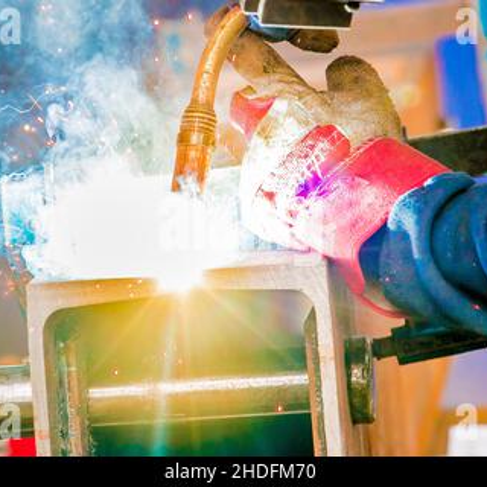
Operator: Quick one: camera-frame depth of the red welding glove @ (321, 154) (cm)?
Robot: 76.4 centimetres
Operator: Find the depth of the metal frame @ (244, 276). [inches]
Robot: 27.9 inches
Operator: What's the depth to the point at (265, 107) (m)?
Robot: 0.791 metres
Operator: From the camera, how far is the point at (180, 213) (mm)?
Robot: 766 millimetres
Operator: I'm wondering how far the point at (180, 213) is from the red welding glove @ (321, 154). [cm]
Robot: 12.0 centimetres
